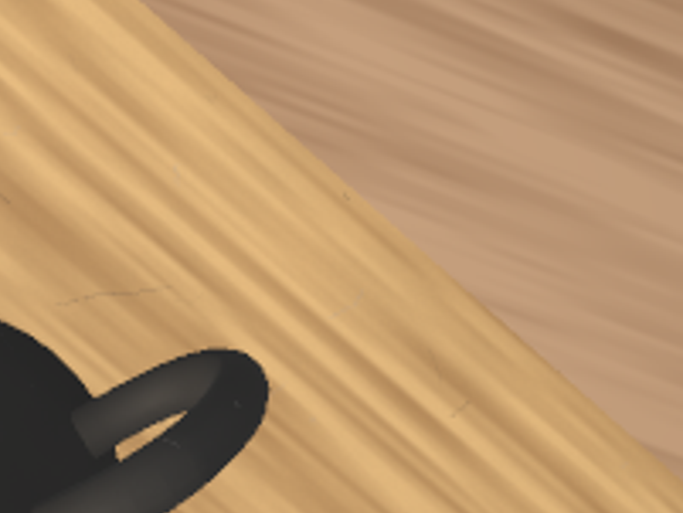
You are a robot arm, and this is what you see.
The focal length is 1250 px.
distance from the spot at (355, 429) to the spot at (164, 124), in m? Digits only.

0.074

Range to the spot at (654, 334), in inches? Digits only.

10.5

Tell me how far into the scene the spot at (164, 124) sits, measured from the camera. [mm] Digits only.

248

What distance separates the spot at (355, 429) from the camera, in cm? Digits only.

26.1

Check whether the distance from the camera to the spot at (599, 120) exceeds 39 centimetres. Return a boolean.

false

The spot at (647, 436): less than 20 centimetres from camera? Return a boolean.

false

